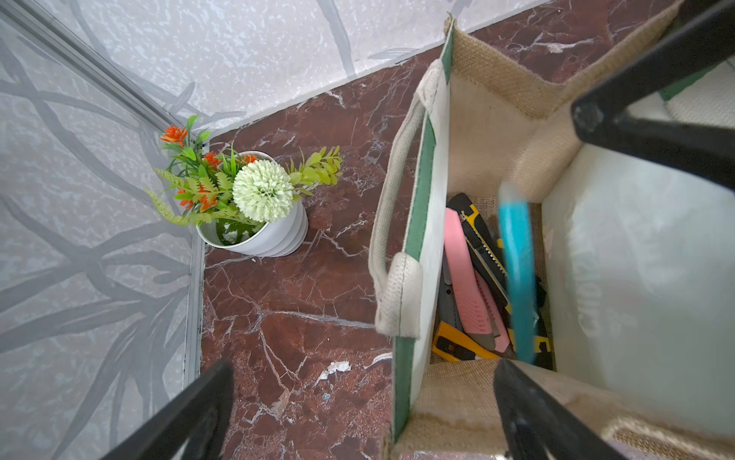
depth to the surface at (530, 407)	2.9in
the surface at (472, 171) depth from viewpoint	10.9in
depth of the surface at (191, 337)	17.7in
depth separation the surface at (642, 293) to the surface at (134, 326)	8.6in
Euclidean the surface at (642, 293)–the surface at (162, 302)	24.3in
camera-to-surface at (162, 302) distance	17.7in
